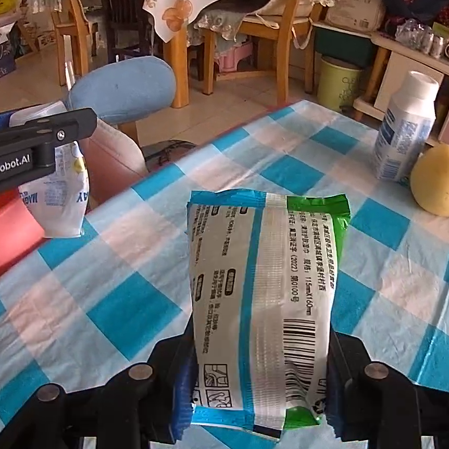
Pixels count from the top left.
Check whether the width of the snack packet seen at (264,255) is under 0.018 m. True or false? False.
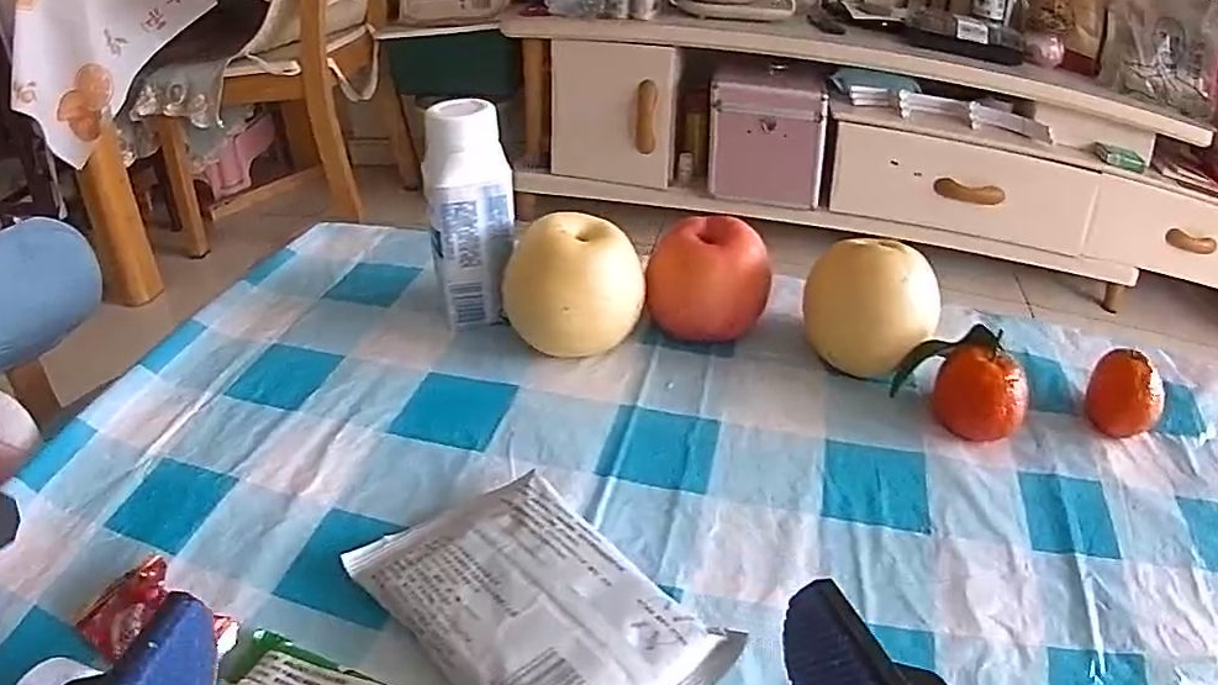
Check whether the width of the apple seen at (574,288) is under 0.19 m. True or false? True.
